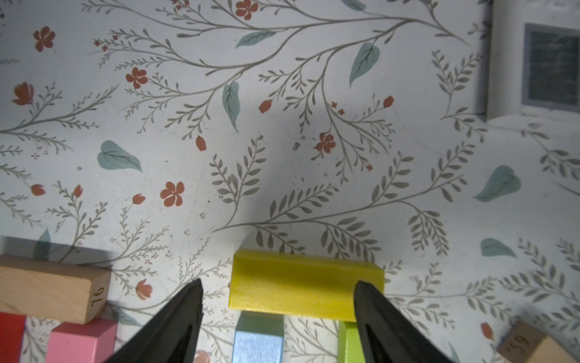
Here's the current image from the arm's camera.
[request] Which way to the yellow rectangular wooden block seen at [306, 284] from the tool tip, left or right? Use a full sentence.
[reply] From the hand's current position, the yellow rectangular wooden block seen at [306, 284] is to the right.
